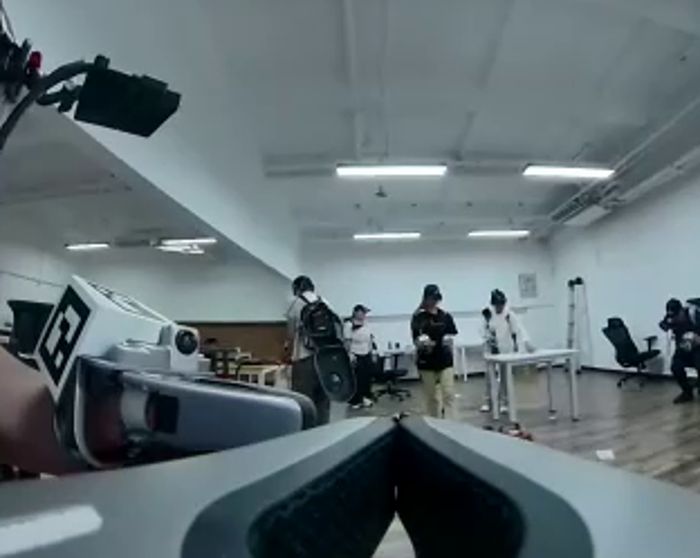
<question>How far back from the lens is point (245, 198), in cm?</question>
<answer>It's 412.5 centimetres away.</answer>
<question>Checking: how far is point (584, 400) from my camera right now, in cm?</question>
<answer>The camera is 368.7 centimetres from point (584, 400).</answer>
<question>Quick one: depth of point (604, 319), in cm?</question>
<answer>The depth is 476.5 centimetres.</answer>
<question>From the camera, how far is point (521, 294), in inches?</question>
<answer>219.4 inches, roughly.</answer>
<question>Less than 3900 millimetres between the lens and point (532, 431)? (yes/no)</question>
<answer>yes</answer>
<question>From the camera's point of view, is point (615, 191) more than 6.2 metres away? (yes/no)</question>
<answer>no</answer>
